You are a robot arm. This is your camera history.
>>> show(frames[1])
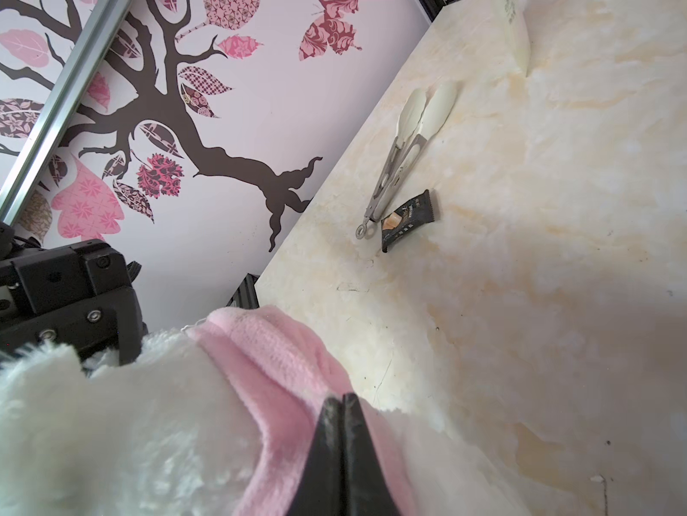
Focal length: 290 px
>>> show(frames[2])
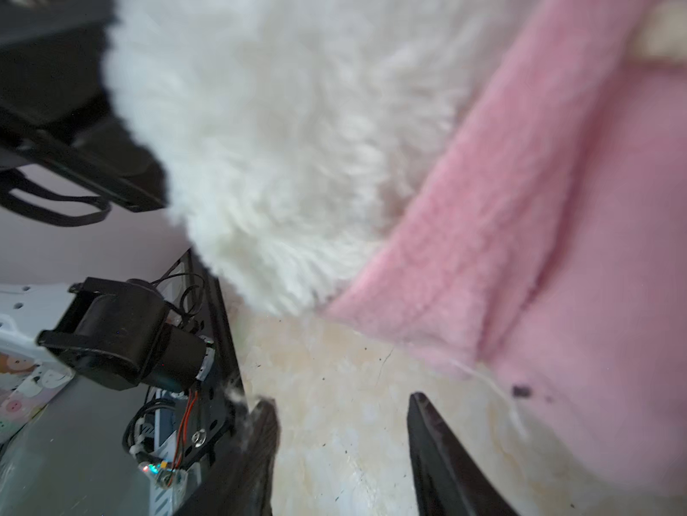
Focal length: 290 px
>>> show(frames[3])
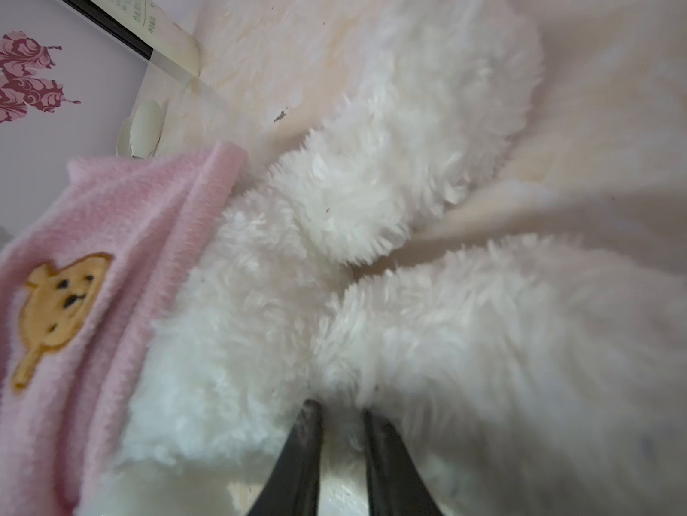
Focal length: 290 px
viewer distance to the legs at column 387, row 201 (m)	0.11
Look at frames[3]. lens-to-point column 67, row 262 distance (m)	0.13
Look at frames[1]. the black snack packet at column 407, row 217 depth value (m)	0.37
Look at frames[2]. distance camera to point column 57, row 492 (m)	0.40
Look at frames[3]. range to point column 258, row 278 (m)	0.11
